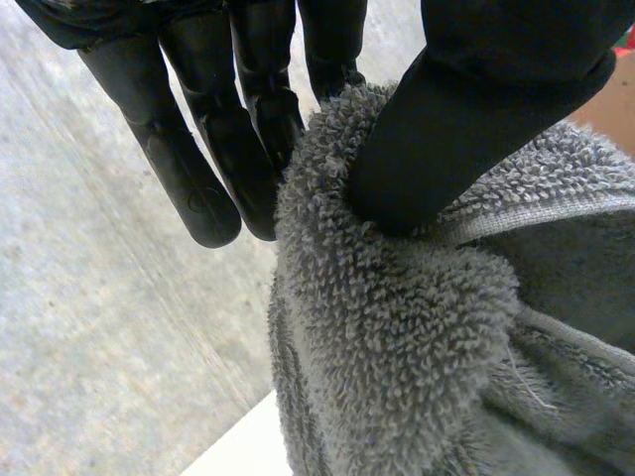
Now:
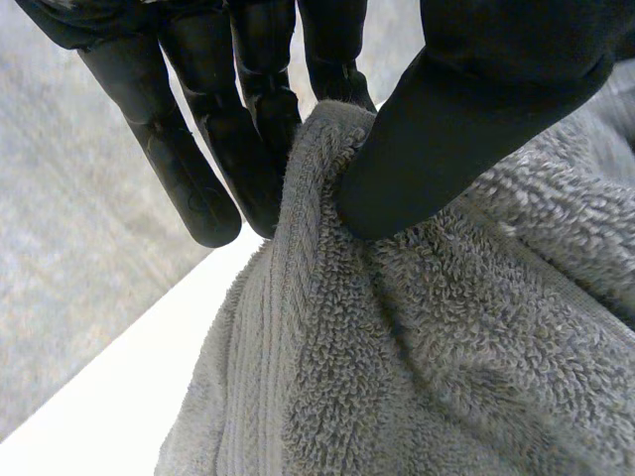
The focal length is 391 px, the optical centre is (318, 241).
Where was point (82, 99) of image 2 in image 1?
[193, 244]
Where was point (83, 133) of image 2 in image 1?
[190, 271]
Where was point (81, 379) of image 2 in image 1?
out of view
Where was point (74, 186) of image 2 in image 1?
[179, 316]
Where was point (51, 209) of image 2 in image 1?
[158, 336]
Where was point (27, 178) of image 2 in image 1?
[144, 310]
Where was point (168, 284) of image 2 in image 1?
[247, 405]
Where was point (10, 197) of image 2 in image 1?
[130, 327]
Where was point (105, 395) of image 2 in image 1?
out of view
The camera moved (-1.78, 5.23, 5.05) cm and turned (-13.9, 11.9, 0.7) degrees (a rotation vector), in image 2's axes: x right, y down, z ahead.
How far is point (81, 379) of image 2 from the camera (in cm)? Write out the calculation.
In image 1: out of view, so can't triangulate
Depth ~ 52.1 cm
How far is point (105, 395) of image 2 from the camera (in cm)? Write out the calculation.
In image 1: out of view, so can't triangulate
Depth ~ 47.2 cm
